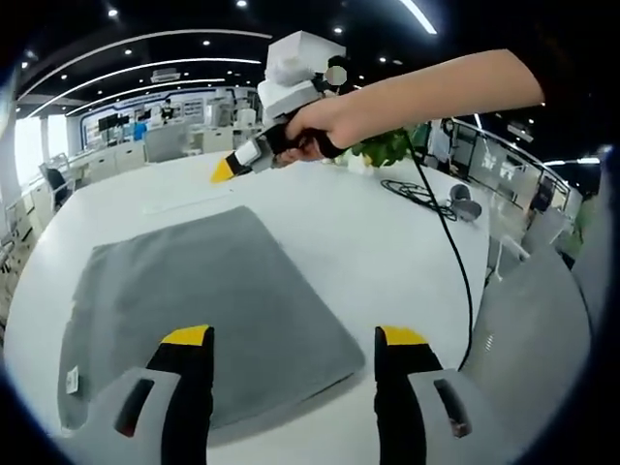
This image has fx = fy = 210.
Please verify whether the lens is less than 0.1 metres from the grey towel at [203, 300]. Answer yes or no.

no

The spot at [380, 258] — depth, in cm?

33.3 centimetres

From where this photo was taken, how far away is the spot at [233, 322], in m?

0.205 metres

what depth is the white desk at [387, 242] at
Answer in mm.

378 millimetres

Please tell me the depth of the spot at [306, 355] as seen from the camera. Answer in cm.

18.3 centimetres

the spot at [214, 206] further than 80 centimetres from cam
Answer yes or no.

no

